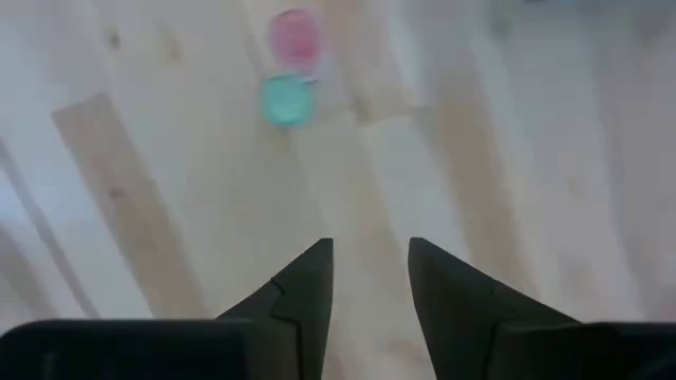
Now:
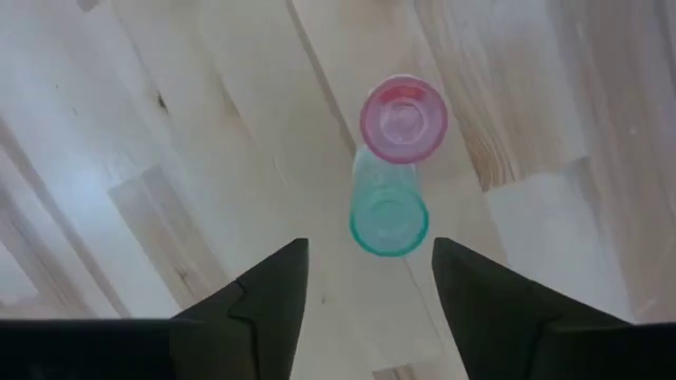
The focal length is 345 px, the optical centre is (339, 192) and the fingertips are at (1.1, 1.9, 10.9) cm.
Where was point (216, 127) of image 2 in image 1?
[161, 63]
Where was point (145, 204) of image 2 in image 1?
[89, 128]
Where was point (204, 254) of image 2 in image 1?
[134, 173]
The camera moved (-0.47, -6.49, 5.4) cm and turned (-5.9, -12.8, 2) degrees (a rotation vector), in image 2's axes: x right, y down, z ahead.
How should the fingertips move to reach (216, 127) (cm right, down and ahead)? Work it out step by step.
Same point in image 1: (161, 63)
Lens distortion: small
Without the rotation = (161, 63) rotated by (5.9, 12.8, -2) degrees = (240, 39)
Parallax in y = 39 - 127 = -88 px
Pixels from centre = 39 - 192 = -153 px
Depth = (focal length * move down - pixels from centre * move ahead) / parallax = (345 * (-6.49) - (-153) * 5.4) / (-88) = (-2239.05 - (-826.2)) / (-88) = -1412.85 / (-88) = 16.1 cm
Right of the camera = (x - centre x) * depth / focal length = (216 - 339) * 16.1 / 345 = -5.7 cm
Down from the camera = (y - centre y) * depth / focal length = (127 - 192) * 16.1 / 345 = -3.0 cm
From the fingertips = (right, down, depth) - fingertips = (-5.7, -3.0, 16.1) - (1.1, 1.9, 10.9) = (-6.8, -4.9, 5.2) cm
Between the fingers? no
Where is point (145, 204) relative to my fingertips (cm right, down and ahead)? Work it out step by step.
Same point in image 1: (89, 128)
Lens distortion: small
Without the rotation = (89, 128) rotated by (5.9, 12.8, -2) degrees = (185, 107)
Parallax in y = 107 - 204 = -97 px
Pixels from centre = 107 - 192 = -85 px
Depth = (focal length * move down - pixels from centre * move ahead) / parallax = (345 * (-6.49) - (-85) * 5.4) / (-97) = (-2239.05 - (-459)) / (-97) = -1780.05 / (-97) = 18.4 cm
Right of the camera ≈ -10.5 cm
Down from the camera ≈ 0.7 cm
From the fingertips = (right, down, depth) - fingertips = (-10.5, 0.7, 18.4) - (1.1, 1.9, 10.9) = (-11.6, -1.2, 7.5) cm
Between the fingers? no
